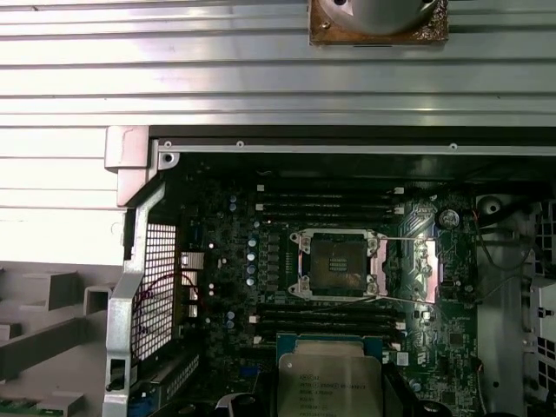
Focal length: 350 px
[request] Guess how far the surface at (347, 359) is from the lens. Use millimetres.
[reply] Approximately 148 mm.
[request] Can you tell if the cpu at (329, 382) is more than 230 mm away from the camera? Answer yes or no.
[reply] No.
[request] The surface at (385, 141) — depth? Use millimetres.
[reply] Approximately 218 mm.
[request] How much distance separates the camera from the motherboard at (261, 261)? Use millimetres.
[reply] Approximately 364 mm.
